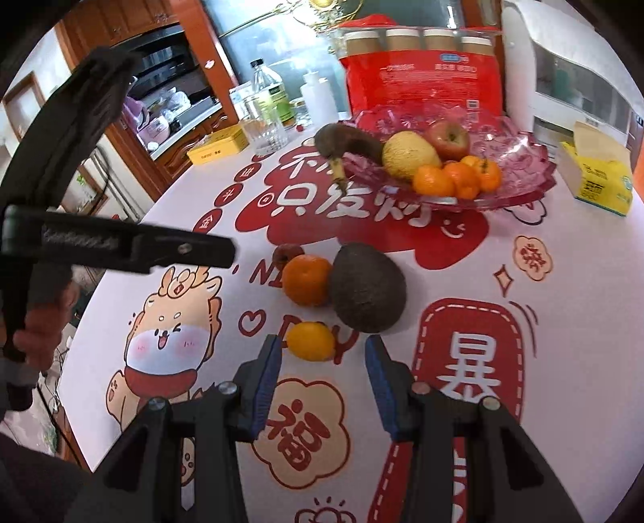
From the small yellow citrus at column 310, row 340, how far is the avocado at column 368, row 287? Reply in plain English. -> ~5.7 centimeters
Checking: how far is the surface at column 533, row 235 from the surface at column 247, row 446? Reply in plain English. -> Approximately 34.0 centimeters.
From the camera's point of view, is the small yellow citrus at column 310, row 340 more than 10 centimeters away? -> yes
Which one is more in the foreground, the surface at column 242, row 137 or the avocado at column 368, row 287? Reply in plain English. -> The avocado at column 368, row 287, by the look of it.
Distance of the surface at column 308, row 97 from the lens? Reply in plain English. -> The surface at column 308, row 97 sits about 40.3 centimeters away.
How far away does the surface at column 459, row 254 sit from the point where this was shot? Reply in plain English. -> Approximately 20.6 centimeters.
